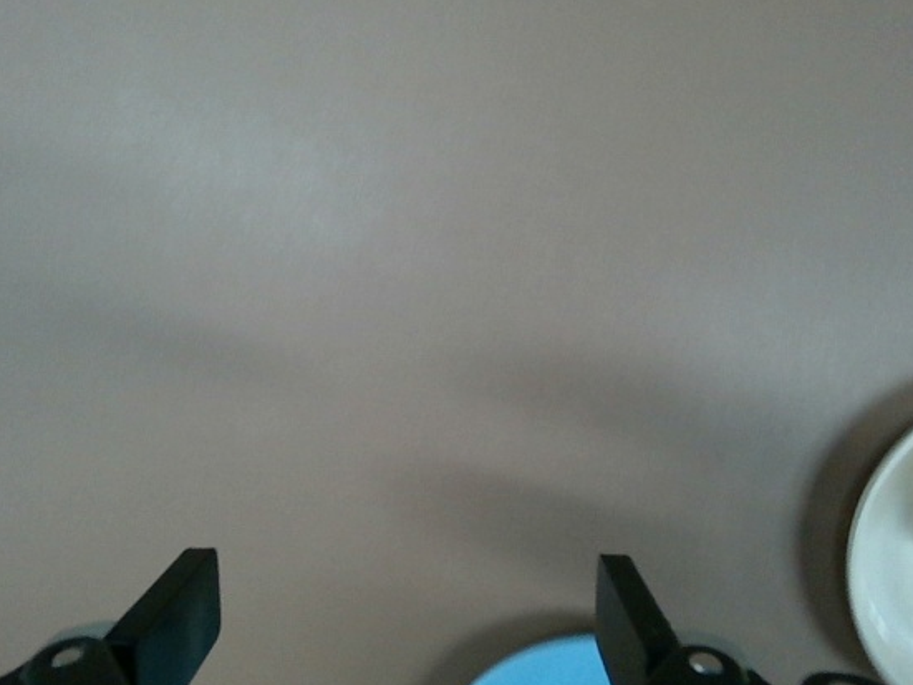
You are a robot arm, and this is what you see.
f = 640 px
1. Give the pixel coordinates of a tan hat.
can't see any tan hat
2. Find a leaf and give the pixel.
leaf not visible
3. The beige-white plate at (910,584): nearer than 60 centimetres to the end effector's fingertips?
yes
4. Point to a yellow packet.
not in frame
